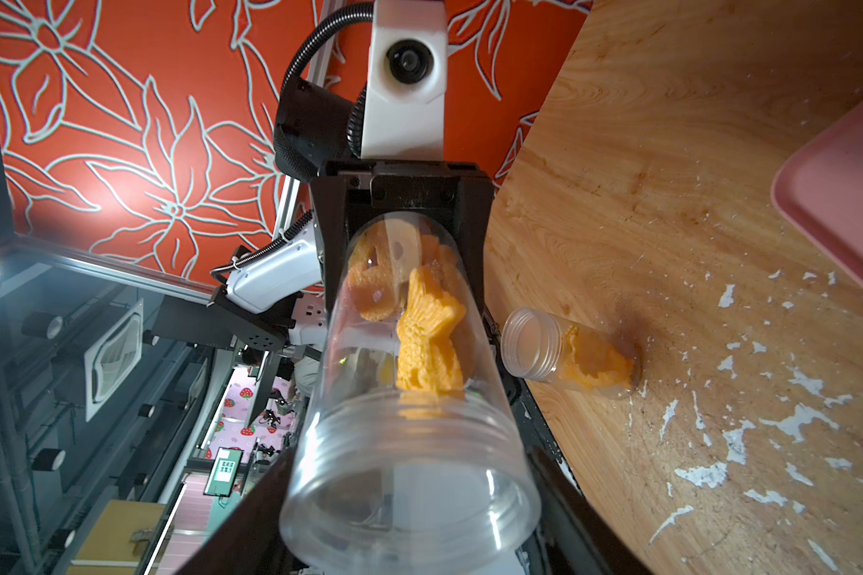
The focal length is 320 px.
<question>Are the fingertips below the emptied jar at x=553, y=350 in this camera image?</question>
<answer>Yes.</answer>
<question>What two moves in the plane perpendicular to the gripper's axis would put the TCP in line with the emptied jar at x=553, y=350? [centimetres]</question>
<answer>Shift 12.3 cm right and 9.3 cm down.</answer>
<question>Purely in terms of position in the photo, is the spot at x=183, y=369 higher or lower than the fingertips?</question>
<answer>In the photo, the spot at x=183, y=369 appears higher than the fingertips.</answer>
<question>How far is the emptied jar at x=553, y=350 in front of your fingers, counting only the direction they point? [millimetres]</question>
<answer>Still 170 mm.</answer>
